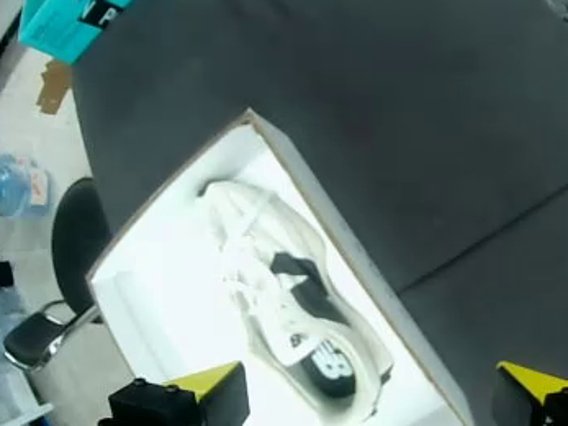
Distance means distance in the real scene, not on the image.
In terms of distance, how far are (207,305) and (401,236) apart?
252 millimetres

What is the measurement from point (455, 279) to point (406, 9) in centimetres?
33.8

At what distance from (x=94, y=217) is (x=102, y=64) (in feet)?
1.308

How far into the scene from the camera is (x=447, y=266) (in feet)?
1.104

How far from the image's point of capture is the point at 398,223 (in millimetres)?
357

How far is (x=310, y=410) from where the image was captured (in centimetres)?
28.7

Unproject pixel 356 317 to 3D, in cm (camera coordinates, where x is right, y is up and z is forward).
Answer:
(7.4, -11.0, 34.9)

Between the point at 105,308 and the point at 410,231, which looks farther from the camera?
the point at 105,308

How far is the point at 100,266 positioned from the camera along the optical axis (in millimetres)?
379

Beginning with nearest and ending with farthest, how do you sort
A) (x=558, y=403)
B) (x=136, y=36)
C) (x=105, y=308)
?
(x=558, y=403), (x=105, y=308), (x=136, y=36)

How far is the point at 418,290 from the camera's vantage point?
34.6cm

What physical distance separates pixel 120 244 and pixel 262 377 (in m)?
0.232

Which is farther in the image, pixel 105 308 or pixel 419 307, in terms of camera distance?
pixel 105 308

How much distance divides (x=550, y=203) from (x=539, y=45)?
20.6 cm

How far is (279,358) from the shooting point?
0.302 meters

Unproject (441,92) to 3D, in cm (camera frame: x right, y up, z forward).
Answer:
(17.0, 14.1, 34.6)

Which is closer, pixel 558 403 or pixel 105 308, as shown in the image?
pixel 558 403

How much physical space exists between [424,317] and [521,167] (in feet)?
0.660

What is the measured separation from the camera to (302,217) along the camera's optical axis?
383mm

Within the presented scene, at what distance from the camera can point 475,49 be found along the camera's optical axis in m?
0.334

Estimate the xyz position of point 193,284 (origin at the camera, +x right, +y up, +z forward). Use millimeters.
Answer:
(-118, -88, 429)

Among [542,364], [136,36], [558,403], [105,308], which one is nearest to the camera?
[558,403]

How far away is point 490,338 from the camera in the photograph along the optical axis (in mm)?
315
